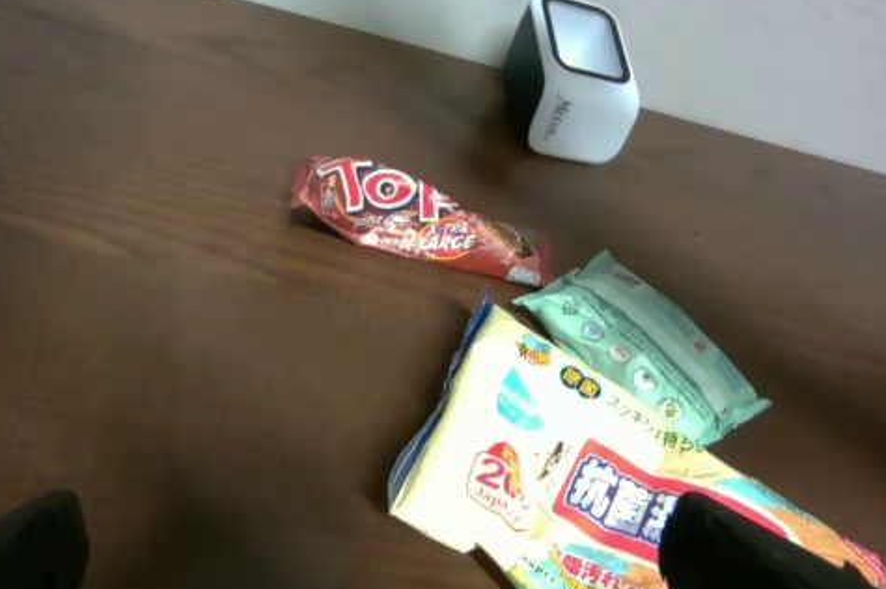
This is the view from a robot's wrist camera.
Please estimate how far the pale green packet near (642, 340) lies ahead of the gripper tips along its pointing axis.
21.0 centimetres

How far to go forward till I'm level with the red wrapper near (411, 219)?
25.3 centimetres

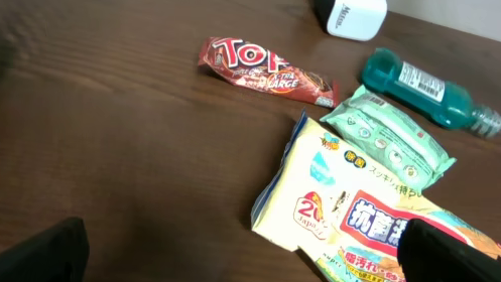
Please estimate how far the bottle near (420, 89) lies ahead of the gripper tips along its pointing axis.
30.4 centimetres

